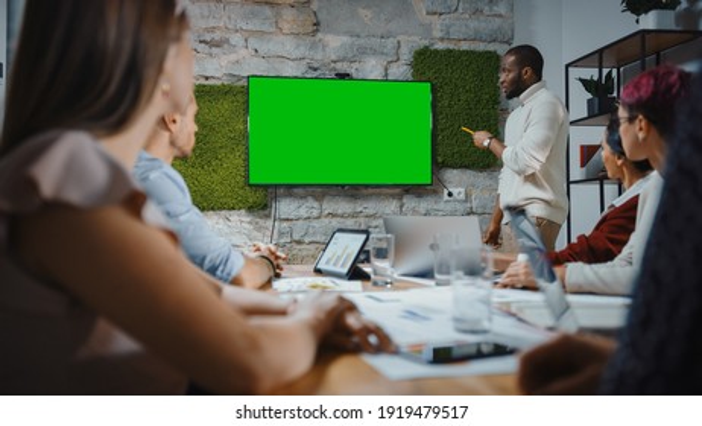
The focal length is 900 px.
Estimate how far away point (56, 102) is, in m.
1.374
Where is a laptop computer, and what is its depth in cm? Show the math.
Pixel: (555, 291)
Opposite edges: (508, 209), (602, 333)
Size in the image = √((602 − 508)² + (333 − 209)²) = 156 px
Physical size ≈ 29.0 cm
Depth = focal length × physical size ÷ size in the image = 900 × 29.0 ÷ 156 = 167.3 cm
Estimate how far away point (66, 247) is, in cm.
123.5
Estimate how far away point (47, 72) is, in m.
1.376
